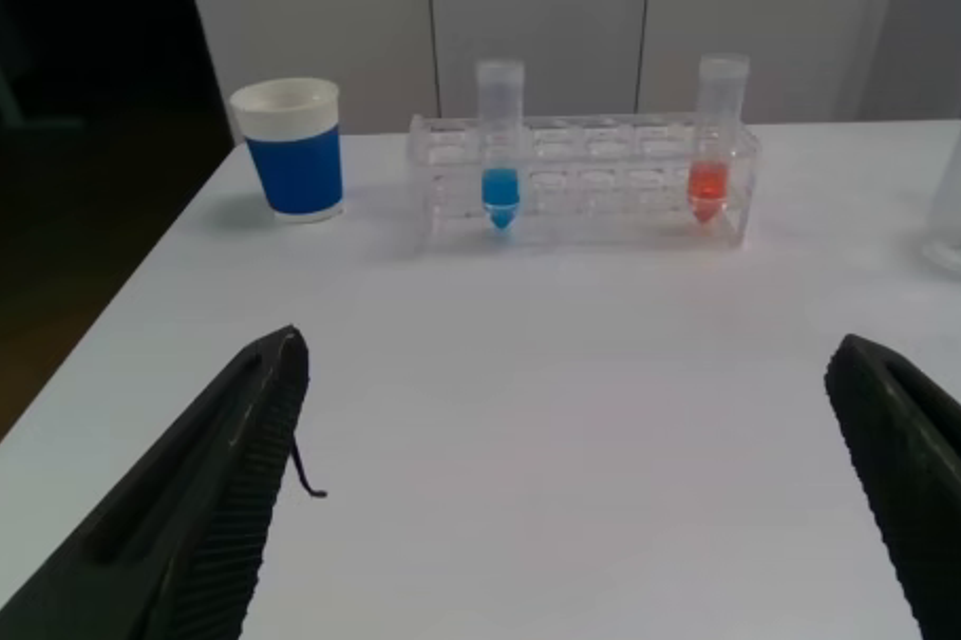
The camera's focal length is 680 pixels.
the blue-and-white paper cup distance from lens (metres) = 0.505
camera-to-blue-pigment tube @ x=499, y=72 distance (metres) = 0.453
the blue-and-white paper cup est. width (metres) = 0.062
